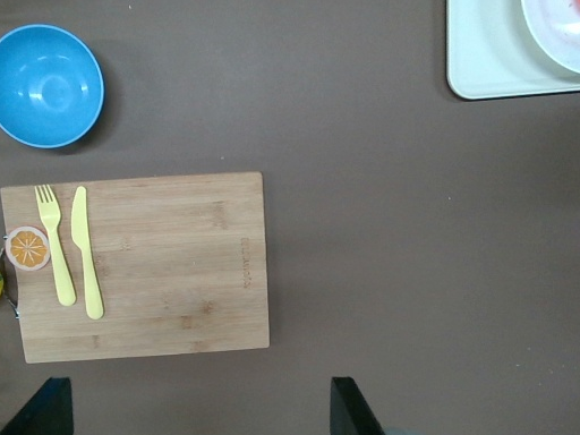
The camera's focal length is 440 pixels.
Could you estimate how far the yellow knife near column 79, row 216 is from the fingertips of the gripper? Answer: about 17.2 in
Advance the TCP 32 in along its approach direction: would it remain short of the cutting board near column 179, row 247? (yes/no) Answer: no
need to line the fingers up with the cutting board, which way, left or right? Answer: left
